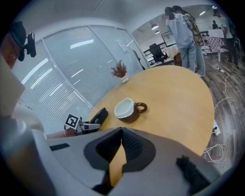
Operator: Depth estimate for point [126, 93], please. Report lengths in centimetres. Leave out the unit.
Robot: 48
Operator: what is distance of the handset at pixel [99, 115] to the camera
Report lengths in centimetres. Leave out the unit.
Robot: 34
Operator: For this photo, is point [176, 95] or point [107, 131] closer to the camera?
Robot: point [107, 131]
